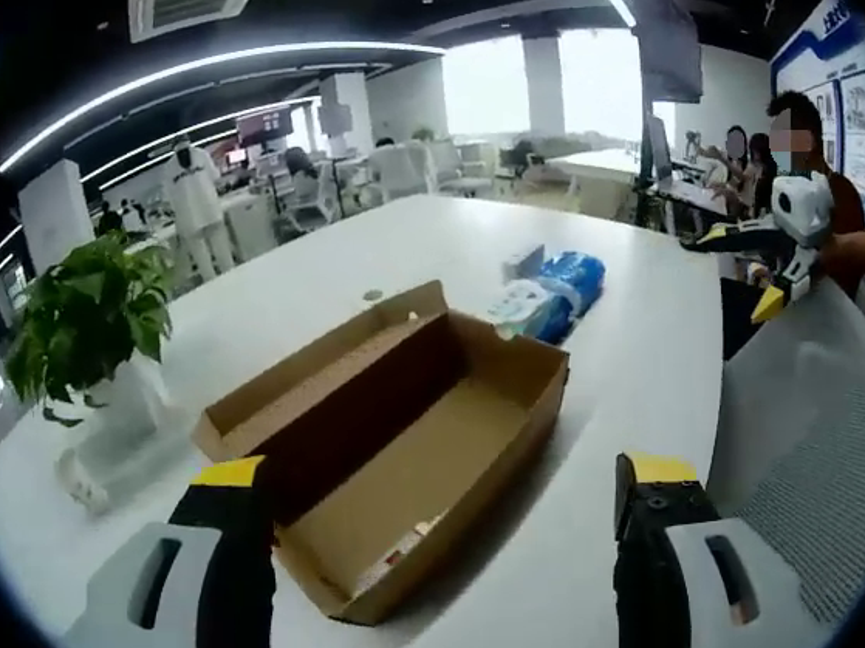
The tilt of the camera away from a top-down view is 56 degrees.
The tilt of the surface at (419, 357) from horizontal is 81 degrees.
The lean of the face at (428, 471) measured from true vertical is 90 degrees.
